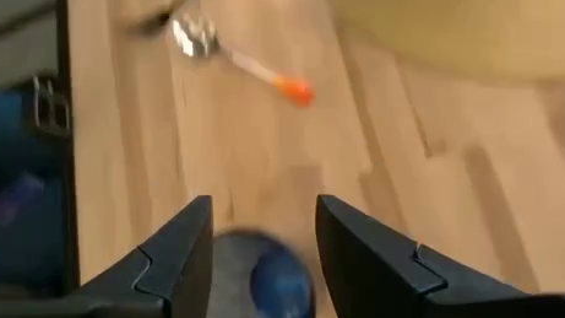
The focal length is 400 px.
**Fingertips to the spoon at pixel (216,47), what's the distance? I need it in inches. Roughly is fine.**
I estimate 13 in.

